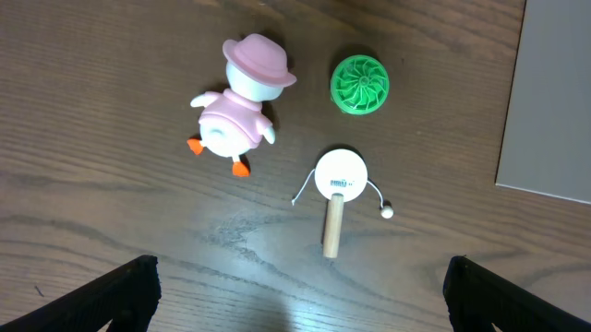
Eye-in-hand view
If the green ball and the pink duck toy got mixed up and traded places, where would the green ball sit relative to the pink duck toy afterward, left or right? left
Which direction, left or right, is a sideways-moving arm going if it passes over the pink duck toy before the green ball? right
